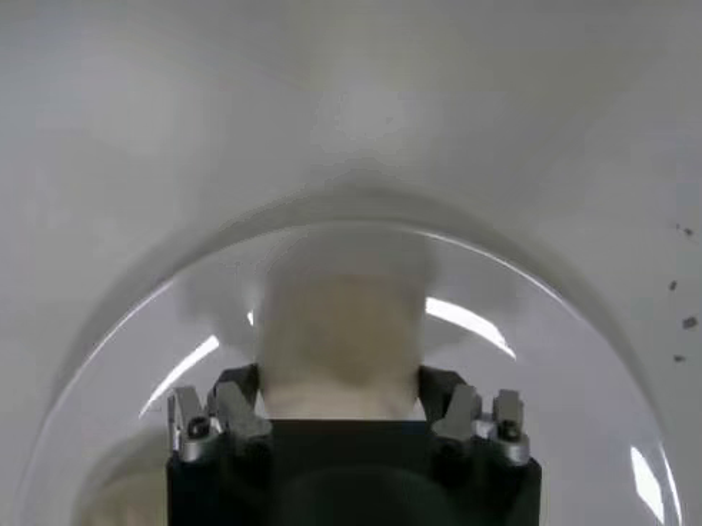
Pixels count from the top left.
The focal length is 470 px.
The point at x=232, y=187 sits 0.245 m from the camera.
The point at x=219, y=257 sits 0.218 m from the camera.
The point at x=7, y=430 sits 0.226 m from the camera.
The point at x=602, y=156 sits 0.269 m from the camera.
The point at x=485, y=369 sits 0.245 m from the camera.
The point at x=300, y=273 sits 0.228 m from the camera.
